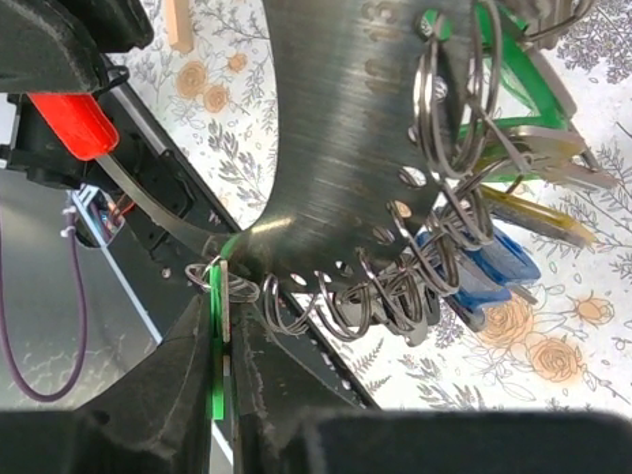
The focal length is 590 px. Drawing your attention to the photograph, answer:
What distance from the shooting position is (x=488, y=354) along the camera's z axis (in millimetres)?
420

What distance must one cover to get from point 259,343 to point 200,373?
0.054ft

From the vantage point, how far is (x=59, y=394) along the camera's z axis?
601 millimetres

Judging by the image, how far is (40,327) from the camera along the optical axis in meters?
0.632

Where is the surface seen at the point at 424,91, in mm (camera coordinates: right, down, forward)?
(18, -25, 105)

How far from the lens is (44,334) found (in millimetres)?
627

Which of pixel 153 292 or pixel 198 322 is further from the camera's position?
pixel 153 292

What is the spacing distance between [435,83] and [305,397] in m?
0.057

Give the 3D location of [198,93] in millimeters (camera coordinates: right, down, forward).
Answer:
(-117, -141, 569)

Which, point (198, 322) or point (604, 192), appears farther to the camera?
point (604, 192)

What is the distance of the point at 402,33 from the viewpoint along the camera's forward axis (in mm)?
100

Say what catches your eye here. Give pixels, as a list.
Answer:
- key [215,367]

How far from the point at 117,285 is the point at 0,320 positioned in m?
0.203

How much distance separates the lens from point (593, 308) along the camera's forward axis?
1.299 ft

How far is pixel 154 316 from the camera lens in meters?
0.554

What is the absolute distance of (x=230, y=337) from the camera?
111 millimetres

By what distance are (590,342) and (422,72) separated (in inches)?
13.41

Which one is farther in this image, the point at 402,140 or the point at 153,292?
the point at 153,292
